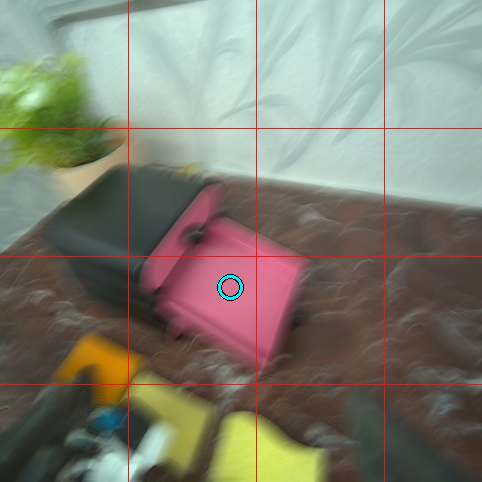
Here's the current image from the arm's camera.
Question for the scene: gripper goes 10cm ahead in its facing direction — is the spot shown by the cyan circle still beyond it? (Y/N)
Y
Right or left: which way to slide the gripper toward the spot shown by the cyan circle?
right
